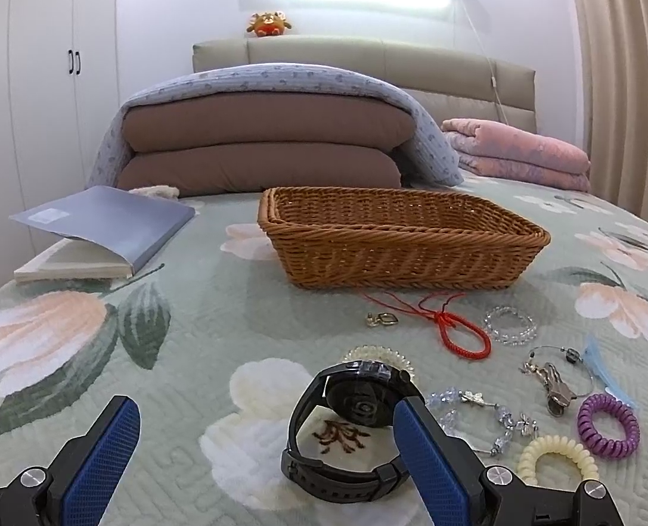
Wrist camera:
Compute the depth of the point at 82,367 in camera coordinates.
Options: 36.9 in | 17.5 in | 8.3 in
8.3 in
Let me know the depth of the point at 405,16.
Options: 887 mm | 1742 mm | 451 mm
1742 mm
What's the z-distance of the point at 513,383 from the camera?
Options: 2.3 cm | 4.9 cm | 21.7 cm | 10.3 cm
21.7 cm
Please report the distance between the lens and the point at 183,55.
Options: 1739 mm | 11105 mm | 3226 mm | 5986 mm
1739 mm
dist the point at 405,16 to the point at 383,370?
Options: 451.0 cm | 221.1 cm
221.1 cm
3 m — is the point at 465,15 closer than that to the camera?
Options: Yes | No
Yes
